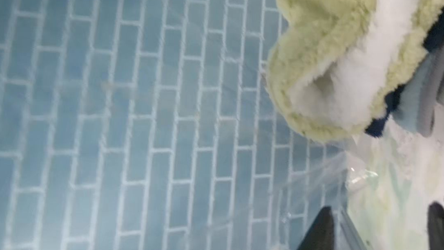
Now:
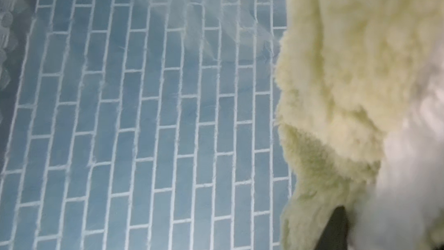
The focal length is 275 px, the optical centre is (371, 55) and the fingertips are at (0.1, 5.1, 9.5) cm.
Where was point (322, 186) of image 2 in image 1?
[315, 18]
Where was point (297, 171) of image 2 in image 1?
[295, 14]
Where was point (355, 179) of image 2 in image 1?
[341, 18]
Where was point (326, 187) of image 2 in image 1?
[318, 18]
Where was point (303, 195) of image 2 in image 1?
[298, 24]
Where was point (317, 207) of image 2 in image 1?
[308, 29]
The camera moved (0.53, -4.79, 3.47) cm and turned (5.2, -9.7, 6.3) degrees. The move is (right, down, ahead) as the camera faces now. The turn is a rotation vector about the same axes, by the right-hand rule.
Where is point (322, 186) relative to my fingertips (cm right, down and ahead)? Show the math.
Match in image 1: (315, 18)
Lens distortion: small, but non-square pixels can throw off triangulation
Depth ≈ 9.8 cm
Right of the camera ≈ -1.8 cm
Down from the camera ≈ 4.3 cm
From the fingertips = (right, down, depth) - fingertips = (-1.8, 4.3, 9.8) - (0.1, 5.1, 9.5) = (-1.9, -0.8, 0.3) cm
Between the fingers? maybe
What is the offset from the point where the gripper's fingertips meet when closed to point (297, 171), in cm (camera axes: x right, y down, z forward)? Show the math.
Match in image 1: (295, 14)
Lens distortion: small, but non-square pixels can throw off triangulation
Depth ≈ 10.3 cm
Right of the camera ≈ -2.8 cm
Down from the camera ≈ 4.0 cm
From the fingertips = (right, down, depth) - fingertips = (-2.8, 4.0, 10.3) - (0.1, 5.1, 9.5) = (-2.9, -1.1, 0.8) cm
Between the fingers? maybe
